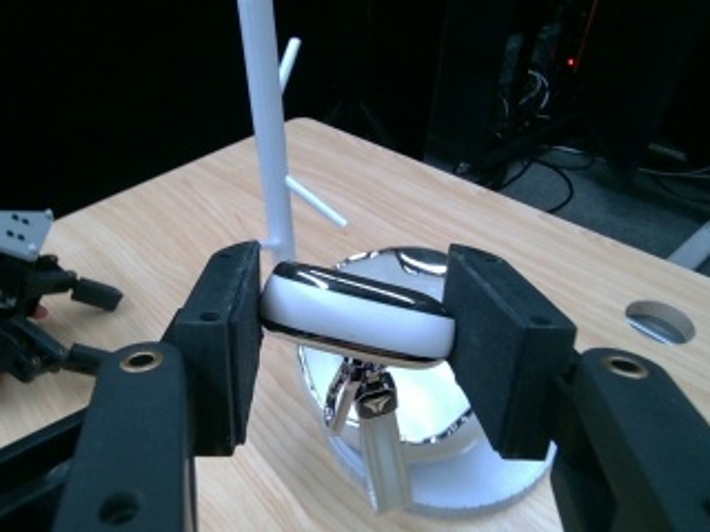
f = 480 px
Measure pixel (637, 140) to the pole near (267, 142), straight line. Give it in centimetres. Around 148.9 centimetres, point to point.
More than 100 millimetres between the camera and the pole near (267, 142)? yes
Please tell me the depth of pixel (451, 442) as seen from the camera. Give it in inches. It's about 10.3 inches away.
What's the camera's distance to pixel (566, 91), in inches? It's about 75.1 inches away.
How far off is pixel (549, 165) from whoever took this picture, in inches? Maybe 76.6 inches.
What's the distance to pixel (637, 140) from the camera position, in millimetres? I'd estimate 1478 millimetres.
